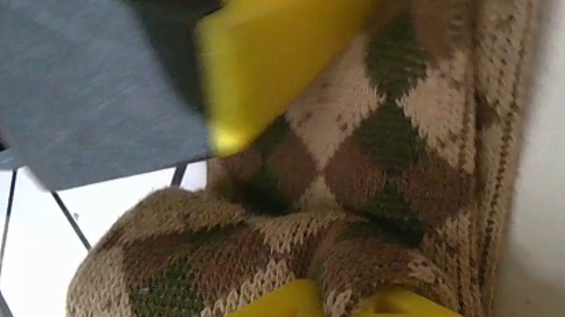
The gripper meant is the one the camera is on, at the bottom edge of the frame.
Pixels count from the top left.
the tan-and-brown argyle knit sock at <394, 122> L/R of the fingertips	Right
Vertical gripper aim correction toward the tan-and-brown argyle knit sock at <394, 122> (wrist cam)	Up
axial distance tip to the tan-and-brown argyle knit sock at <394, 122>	1.9 cm
